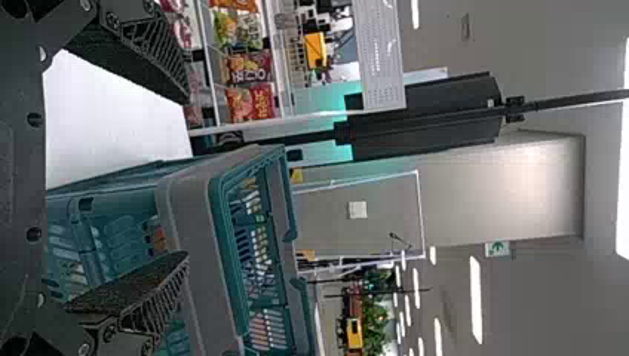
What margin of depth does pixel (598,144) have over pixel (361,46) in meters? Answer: 0.56 m
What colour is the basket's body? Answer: The basket's body is teal.
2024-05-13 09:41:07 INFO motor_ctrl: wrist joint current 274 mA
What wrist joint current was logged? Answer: 274 mA
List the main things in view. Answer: Basket, gripper fingers, snack packets, shelves, door, ceiling lights
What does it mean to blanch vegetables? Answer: Boil briefly, then cool in ice water
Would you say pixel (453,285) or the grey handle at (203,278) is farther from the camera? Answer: pixel (453,285)
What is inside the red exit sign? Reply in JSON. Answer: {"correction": "The exit sign is green and white, not red", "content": "a running figure symbol"}
